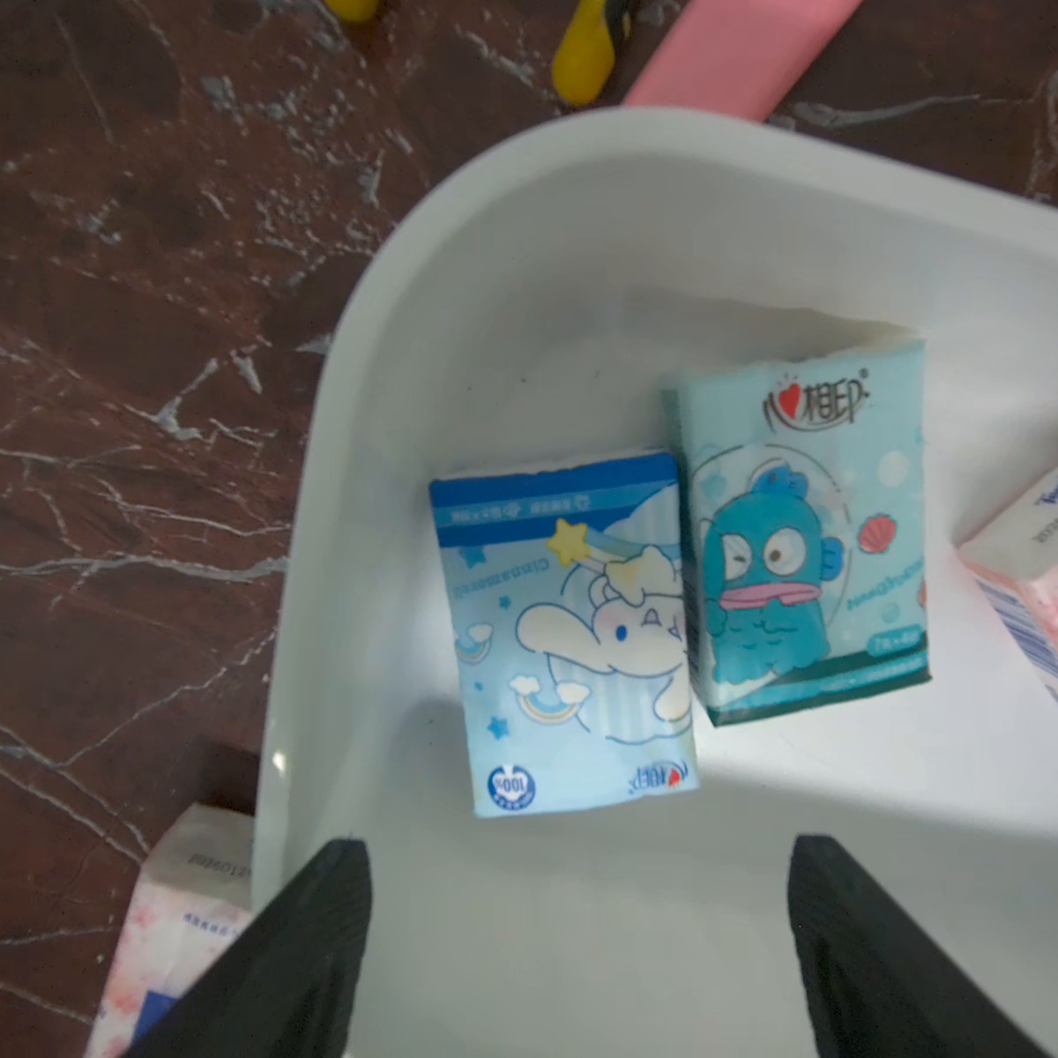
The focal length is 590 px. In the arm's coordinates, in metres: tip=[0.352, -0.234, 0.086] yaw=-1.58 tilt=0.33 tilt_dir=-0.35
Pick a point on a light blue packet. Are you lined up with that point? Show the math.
Light blue packet: pixel (567, 639)
Spot straight below the gripper: (561, 747)
Gap right in the image ~ 0.002 m
Gap up in the image ~ 0.023 m
Image right, in the arm's axes = (cos(yaw), sin(yaw)) = (cos(-1.58), sin(-1.58)) = (-0.009, -1.000)
Image up, in the arm's axes = (-sin(yaw), cos(yaw)) = (1.000, -0.009)
Move = gap right * image right + gap up * image up = 0.002 * (-0.009, -1.000) + 0.023 * (1.000, -0.009) = (0.023, -0.002) m
Goal = tip + move = (0.352, -0.234) + (0.023, -0.002) = (0.375, -0.236) m
Length of the move = sqrt(0.023**2 + (-0.002)**2) = 0.023 m
Lined up (within 0.02 m)? 0.023 >= 0.02, so no
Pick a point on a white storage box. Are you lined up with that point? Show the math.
White storage box: pixel (558, 154)
Spot straight below the gripper: (561, 747)
Gap right in the image ~ -0.002 m
Gap up in the image ~ 0.099 m
Image right, in the arm's axes = (cos(yaw), sin(yaw)) = (cos(-1.58), sin(-1.58)) = (-0.009, -1.000)
Image up, in the arm's axes = (-sin(yaw), cos(yaw)) = (1.000, -0.009)
Move = gap right * image right + gap up * image up = -0.002 * (-0.009, -1.000) + 0.099 * (1.000, -0.009) = (0.099, 0.001) m
Goal = tip + move = (0.352, -0.234) + (0.099, 0.001) = (0.451, -0.233) m
Length of the move = sqrt(0.099**2 + 0.001**2) = 0.099 m
Lined up (within 0.02 m)? 0.099 >= 0.02, so no
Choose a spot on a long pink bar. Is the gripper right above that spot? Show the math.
Long pink bar: pixel (729, 48)
Spot straight below the gripper: (561, 747)
Gap right in the image ~ 0.040 m
Gap up in the image ~ 0.139 m
Image right, in the arm's axes = (cos(yaw), sin(yaw)) = (cos(-1.58), sin(-1.58)) = (-0.009, -1.000)
Image up, in the arm's axes = (-sin(yaw), cos(yaw)) = (1.000, -0.009)
Move = gap right * image right + gap up * image up = 0.040 * (-0.009, -1.000) + 0.139 * (1.000, -0.009) = (0.139, -0.041) m
Goal = tip + move = (0.352, -0.234) + (0.139, -0.041) = (0.491, -0.275) m
Length of the move = sqrt(0.139**2 + (-0.041)**2) = 0.145 m
Lined up (within 0.02 m)? 0.145 >= 0.02, so no
